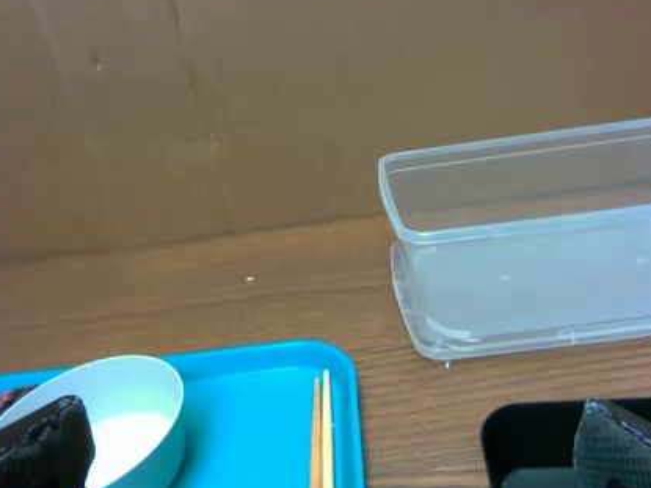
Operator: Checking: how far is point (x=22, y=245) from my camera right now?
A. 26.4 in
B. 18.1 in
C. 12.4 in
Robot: A
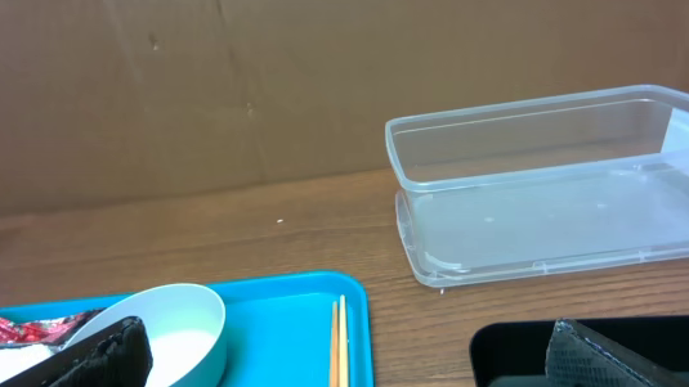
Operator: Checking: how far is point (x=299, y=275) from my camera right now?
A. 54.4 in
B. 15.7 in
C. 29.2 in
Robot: B
